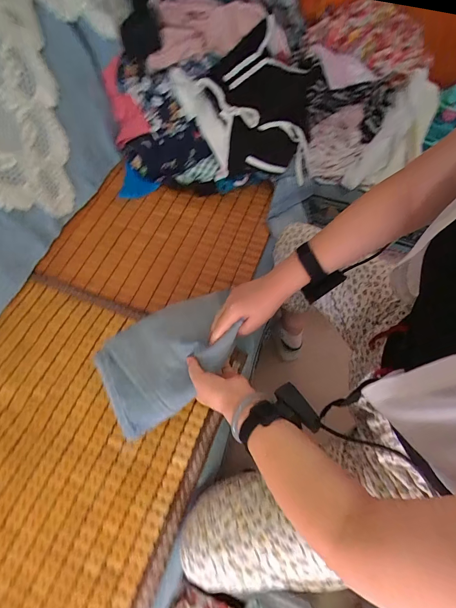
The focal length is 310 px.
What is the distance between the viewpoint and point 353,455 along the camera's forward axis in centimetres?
45.9

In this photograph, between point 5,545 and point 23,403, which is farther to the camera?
point 23,403

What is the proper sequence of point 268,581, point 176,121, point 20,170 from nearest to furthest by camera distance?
point 268,581
point 20,170
point 176,121

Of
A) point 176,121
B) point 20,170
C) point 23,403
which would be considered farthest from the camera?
point 176,121

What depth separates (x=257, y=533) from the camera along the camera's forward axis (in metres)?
0.411

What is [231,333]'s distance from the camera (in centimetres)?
51.1

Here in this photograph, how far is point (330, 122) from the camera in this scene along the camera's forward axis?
2.935ft

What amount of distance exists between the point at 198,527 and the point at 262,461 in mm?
182

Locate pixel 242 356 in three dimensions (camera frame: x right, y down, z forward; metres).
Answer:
(0.029, 0.107, 0.642)

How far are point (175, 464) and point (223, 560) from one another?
16.9 cm

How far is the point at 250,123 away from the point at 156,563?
0.911m

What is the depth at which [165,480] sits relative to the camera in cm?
52.9

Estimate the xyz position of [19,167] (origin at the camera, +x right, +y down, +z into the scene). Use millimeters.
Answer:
(-429, -281, 646)

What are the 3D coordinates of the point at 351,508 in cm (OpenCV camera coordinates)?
(11.3, 18.6, 28.7)

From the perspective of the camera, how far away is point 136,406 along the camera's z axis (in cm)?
50.6

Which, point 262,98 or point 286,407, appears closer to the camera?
point 286,407

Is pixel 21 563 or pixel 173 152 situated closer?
pixel 21 563

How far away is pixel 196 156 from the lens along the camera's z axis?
853mm

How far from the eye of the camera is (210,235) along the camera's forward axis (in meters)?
0.798

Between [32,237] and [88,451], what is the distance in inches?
19.10

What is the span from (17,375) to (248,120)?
770 mm

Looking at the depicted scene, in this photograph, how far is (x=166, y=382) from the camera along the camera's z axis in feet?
1.718

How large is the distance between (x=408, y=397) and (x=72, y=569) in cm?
54.1
